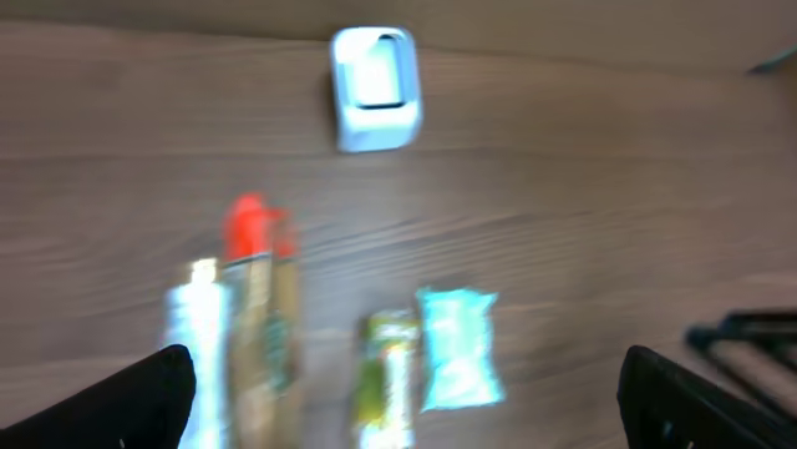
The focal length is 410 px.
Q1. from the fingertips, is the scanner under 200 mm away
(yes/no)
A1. no

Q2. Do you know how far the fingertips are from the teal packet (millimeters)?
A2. approximately 375 mm

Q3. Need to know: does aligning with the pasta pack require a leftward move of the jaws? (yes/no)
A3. yes

